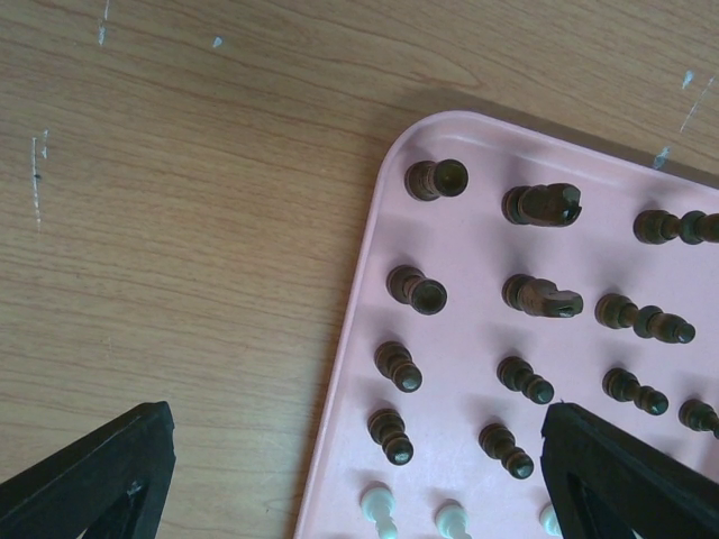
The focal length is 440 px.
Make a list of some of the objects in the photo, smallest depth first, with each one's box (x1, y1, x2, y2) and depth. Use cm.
1. brown chess piece: [502, 183, 582, 227], 16.2 cm
2. brown chess piece: [404, 159, 468, 201], 16.3 cm
3. brown chess piece: [386, 265, 447, 314], 17.4 cm
4. brown chess piece: [375, 341, 422, 393], 18.0 cm
5. brown chess piece: [502, 274, 583, 318], 18.2 cm
6. brown chess piece: [367, 409, 413, 466], 18.9 cm
7. white chess piece: [361, 486, 398, 539], 19.8 cm
8. brown chess piece: [497, 356, 554, 404], 19.9 cm
9. brown chess piece: [634, 210, 719, 245], 20.0 cm
10. pink plastic tray: [294, 111, 719, 539], 20.2 cm
11. brown chess piece: [479, 423, 534, 479], 20.3 cm
12. brown chess piece: [595, 293, 695, 344], 20.4 cm
13. brown chess piece: [602, 367, 668, 415], 21.2 cm

